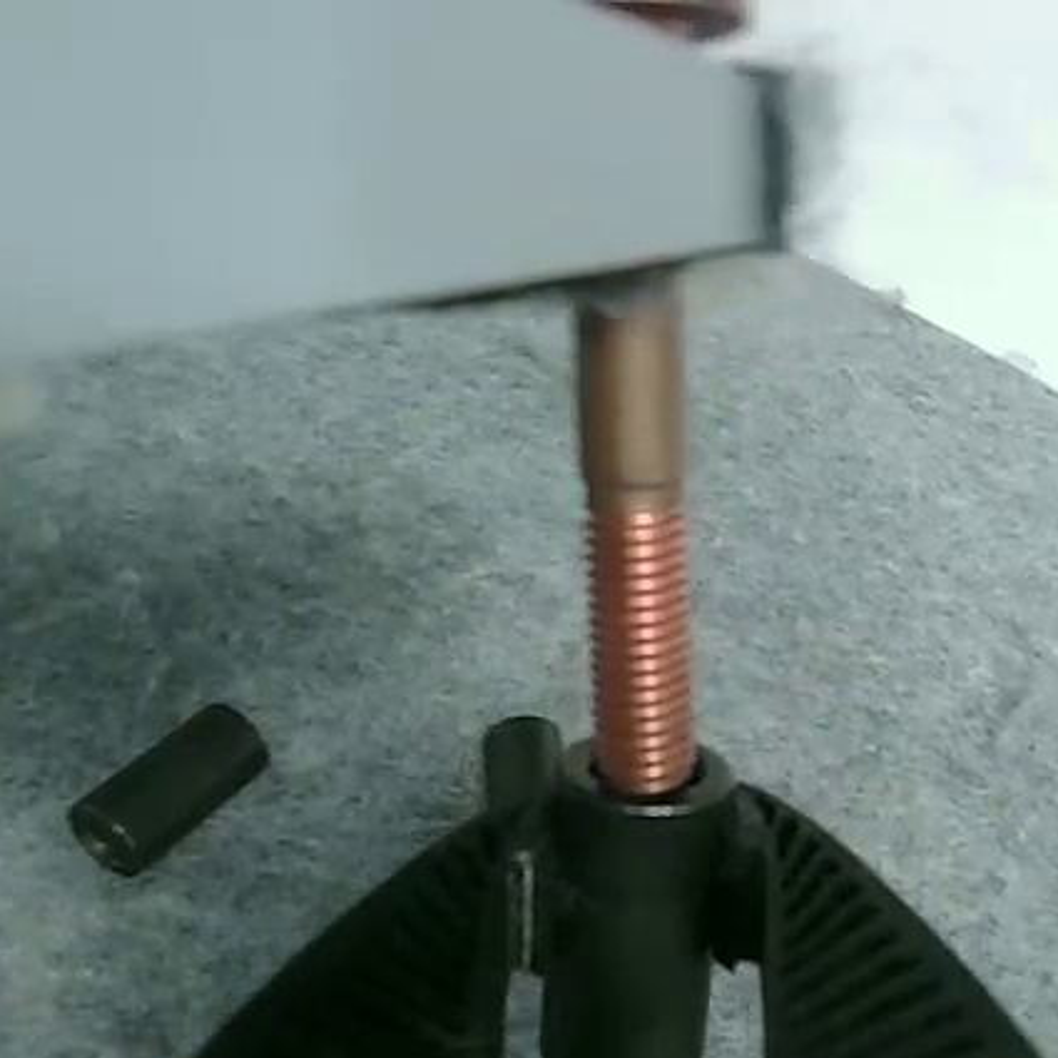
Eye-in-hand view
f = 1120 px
Edge to edge, how wide is the spare sleeve at (168, 787)? Answer in a sentence.
Width-wise, the spare sleeve at (168, 787) comes in at 2 cm.
